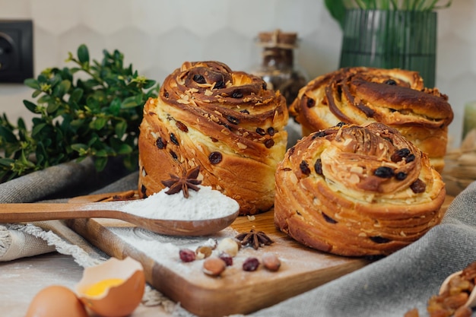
From where the picture was taken, the white flour in spoon seen at (184,205) is about sixty-six centimetres away.
From where the picture was taken, the glass spice jar seen at (280,64) is about ninety-two centimetres away.
From where the picture was taken, the jar lid seen at (277,39) is about ninety-one centimetres away.
